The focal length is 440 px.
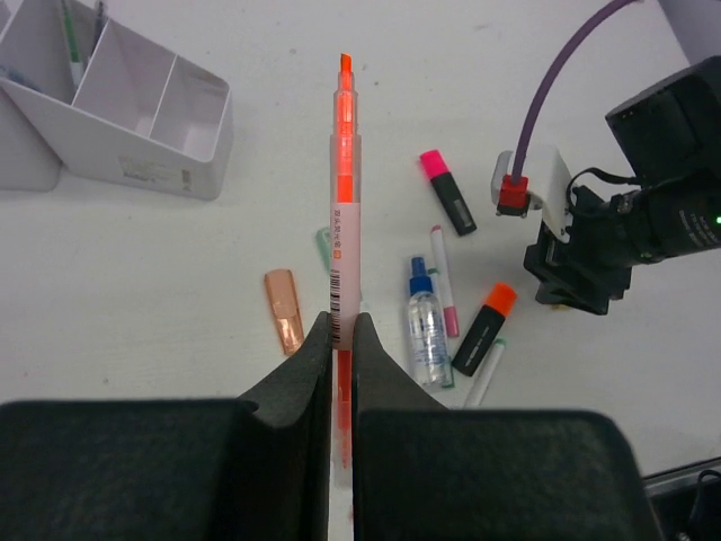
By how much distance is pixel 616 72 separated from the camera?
0.65 m

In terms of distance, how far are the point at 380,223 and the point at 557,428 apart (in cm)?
44.6

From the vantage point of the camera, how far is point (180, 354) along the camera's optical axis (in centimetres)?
38.8

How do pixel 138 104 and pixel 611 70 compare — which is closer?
pixel 138 104

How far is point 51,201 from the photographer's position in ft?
1.34

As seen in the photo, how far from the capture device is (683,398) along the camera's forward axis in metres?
0.48

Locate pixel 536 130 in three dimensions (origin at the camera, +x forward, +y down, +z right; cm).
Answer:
(57.2, -18.8, 22.2)

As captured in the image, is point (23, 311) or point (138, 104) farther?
point (138, 104)

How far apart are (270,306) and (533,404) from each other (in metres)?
0.28

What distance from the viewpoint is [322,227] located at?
0.46 meters

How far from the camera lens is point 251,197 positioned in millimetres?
454

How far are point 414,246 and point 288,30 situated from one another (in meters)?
0.32

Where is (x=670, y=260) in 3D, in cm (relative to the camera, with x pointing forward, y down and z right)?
(54.4, -1.6, 38.0)

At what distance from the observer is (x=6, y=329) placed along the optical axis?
36.6 cm

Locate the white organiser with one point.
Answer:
(148, 125)

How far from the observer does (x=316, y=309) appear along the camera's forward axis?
0.43 metres

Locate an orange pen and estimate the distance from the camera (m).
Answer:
[344,169], 0.131 m

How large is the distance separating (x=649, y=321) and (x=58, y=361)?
0.61 m

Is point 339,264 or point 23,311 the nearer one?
point 339,264
